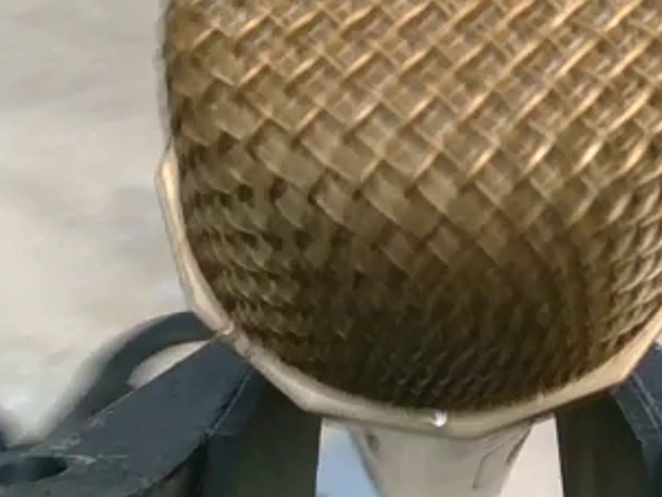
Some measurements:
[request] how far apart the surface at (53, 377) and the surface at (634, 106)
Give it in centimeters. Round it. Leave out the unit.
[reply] 33
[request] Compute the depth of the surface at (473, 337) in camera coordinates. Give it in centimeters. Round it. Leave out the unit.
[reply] 8
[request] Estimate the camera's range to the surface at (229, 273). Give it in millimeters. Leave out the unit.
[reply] 84
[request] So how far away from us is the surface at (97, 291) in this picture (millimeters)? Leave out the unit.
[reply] 392
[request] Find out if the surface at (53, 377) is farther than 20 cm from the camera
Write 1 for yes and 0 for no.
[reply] 1
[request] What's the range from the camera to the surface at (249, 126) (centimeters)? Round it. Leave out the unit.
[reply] 7
